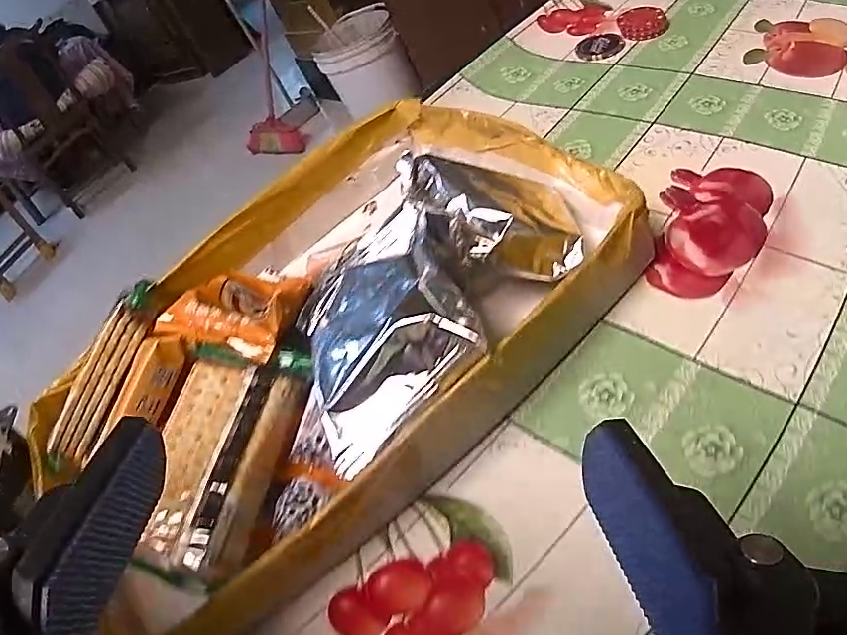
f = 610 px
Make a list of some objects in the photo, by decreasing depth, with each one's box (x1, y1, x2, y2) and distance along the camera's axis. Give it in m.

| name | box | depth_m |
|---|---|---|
| white bucket | [312, 5, 421, 118] | 1.888 |
| orange snack packet | [152, 273, 311, 364] | 0.284 |
| orange snack packet | [101, 337, 188, 433] | 0.263 |
| silver foil bag | [398, 154, 583, 283] | 0.238 |
| silver foil bag | [309, 202, 487, 479] | 0.212 |

